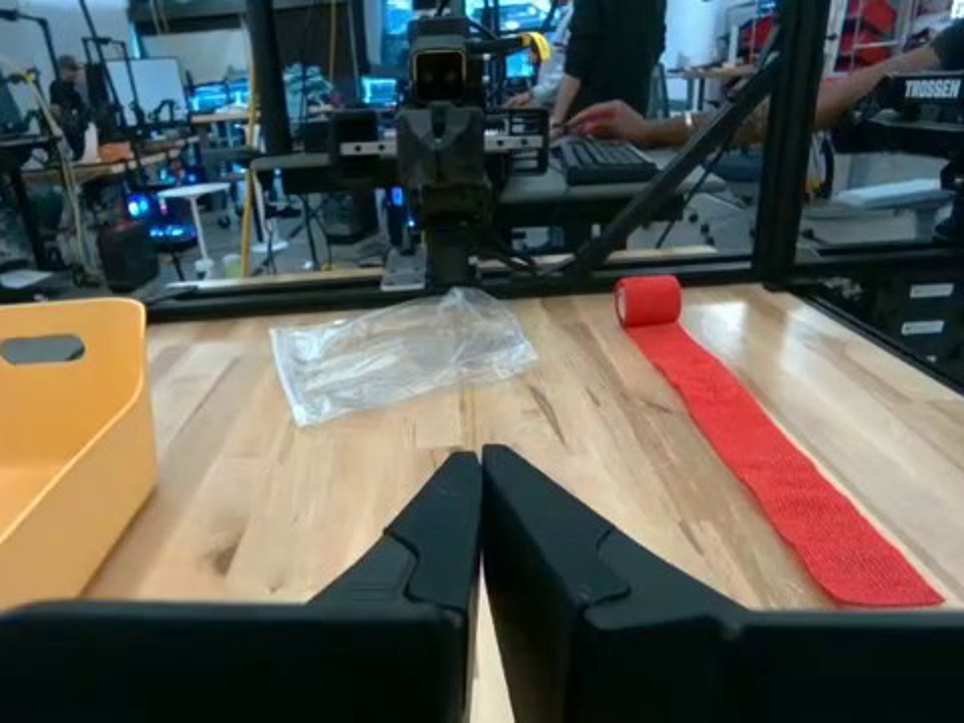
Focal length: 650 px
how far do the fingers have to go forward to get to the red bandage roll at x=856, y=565 176 mm or so.
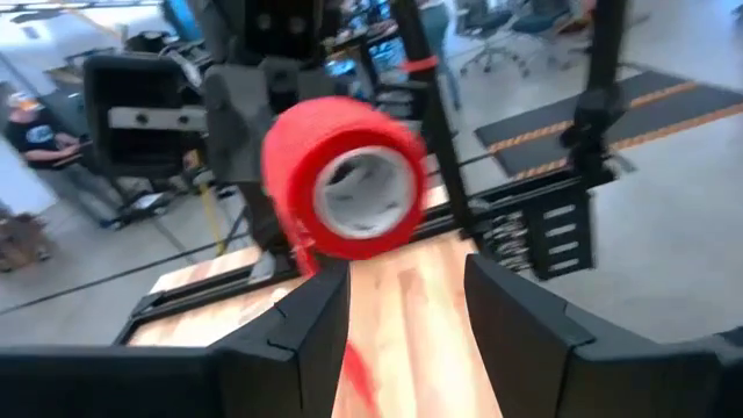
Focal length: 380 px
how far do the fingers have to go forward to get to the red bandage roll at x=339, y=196 20 mm or so.
